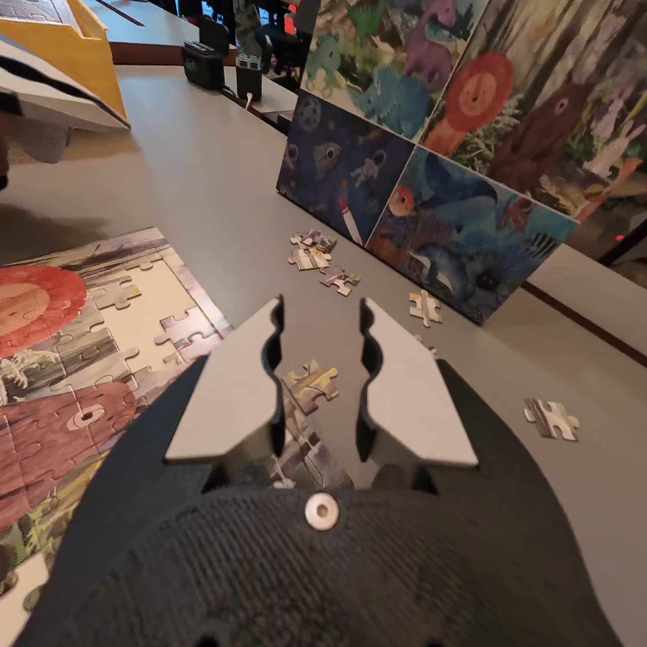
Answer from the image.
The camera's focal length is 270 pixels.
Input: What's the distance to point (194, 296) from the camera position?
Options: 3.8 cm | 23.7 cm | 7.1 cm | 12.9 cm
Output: 23.7 cm
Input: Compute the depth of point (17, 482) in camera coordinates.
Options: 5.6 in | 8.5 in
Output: 5.6 in
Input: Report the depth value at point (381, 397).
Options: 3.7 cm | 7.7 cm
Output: 7.7 cm
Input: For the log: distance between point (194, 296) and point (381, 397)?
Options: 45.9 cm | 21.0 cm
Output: 21.0 cm
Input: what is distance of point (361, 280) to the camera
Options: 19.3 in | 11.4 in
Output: 11.4 in
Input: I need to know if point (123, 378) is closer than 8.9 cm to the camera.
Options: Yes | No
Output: No
